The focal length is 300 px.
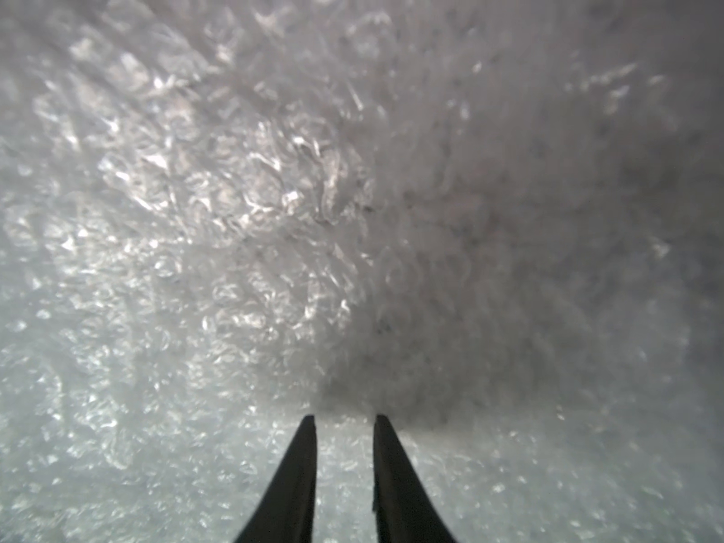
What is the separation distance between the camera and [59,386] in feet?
0.34

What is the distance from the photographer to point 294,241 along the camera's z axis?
7.5cm

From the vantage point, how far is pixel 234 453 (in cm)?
11.0

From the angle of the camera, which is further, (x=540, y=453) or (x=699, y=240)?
(x=540, y=453)

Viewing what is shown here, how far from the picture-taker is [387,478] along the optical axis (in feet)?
0.23

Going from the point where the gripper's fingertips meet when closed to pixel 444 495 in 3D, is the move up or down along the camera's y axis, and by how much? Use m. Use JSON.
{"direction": "down", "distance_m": 0.025}

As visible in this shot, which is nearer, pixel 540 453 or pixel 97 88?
pixel 97 88

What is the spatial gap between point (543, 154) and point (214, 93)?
2.78 inches

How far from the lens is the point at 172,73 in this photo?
0.202 feet

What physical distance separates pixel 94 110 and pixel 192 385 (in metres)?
0.08

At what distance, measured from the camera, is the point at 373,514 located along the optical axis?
118 mm

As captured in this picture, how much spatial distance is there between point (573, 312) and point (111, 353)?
135 millimetres

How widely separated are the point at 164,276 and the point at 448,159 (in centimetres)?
7.9

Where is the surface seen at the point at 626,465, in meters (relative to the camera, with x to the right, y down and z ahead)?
(0.080, 0.055, 0.099)

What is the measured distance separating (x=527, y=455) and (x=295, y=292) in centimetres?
8.7

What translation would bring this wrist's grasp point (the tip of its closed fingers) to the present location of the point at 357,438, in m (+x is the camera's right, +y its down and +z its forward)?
(0.003, 0.003, 0.006)

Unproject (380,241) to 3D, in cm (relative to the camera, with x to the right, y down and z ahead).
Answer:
(0.4, -0.7, 7.4)

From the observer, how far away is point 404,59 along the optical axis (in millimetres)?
59

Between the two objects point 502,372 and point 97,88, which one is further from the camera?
point 502,372

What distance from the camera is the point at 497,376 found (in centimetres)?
8.8

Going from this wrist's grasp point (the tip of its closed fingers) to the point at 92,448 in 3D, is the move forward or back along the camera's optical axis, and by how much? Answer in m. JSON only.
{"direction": "forward", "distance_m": 0.018}

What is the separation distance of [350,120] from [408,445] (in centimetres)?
9.3

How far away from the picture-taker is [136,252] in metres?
0.08

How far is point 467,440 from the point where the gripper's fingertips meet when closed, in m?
0.04

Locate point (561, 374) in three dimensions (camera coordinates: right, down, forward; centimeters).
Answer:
(5.4, 2.6, 8.7)
